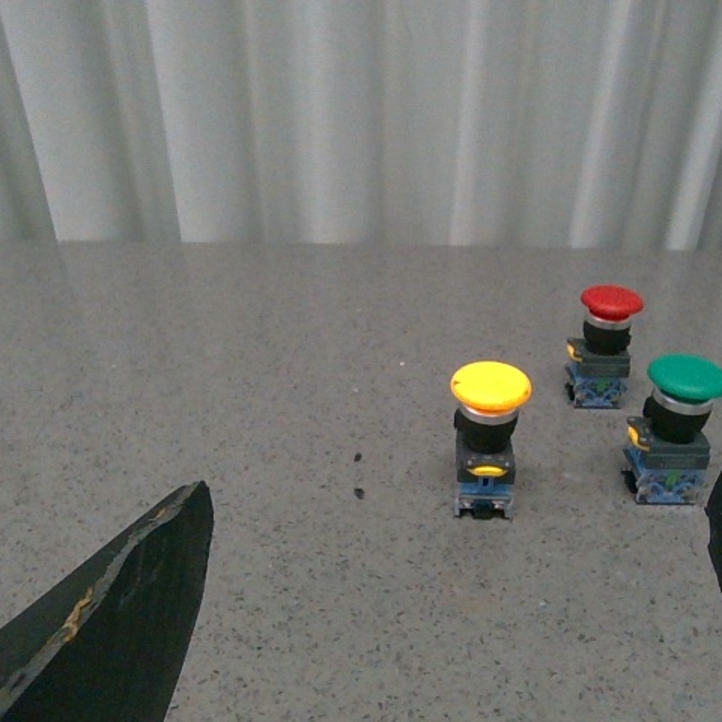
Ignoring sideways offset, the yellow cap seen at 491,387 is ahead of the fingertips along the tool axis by 16.8 centimeters.
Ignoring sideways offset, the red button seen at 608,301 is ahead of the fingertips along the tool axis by 26.4 centimeters.
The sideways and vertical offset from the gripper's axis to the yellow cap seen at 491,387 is 3.7 centimeters right and 8.2 centimeters down.
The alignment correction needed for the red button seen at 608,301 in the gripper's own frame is 12.4 centimeters right and 7.9 centimeters down.
